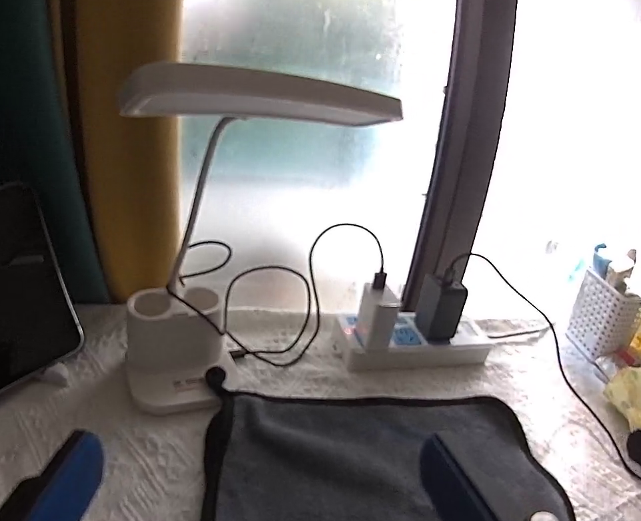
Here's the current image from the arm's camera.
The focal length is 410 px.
- Can you tell how far point 568,83 is from the camera in cm?
- 56.0 centimeters
- Depth to point 68,128, please. Give it in cm.
- 31.4 centimeters
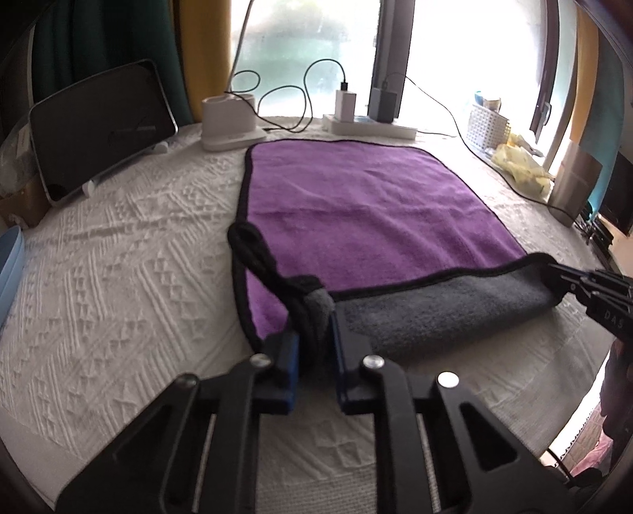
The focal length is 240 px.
- Can you tell how far point 440,368 is from the camera in cm?
- 11.6 centimeters
- Depth to point 496,290, please. Give it in cm.
- 13.6 centimeters
